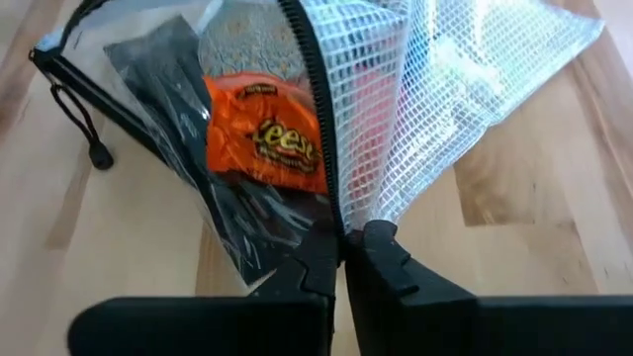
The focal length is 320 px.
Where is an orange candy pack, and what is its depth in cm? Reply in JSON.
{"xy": [262, 130], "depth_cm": 13.5}
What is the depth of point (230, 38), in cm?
14.5
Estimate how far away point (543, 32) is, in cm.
17.9
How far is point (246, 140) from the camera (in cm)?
13.8
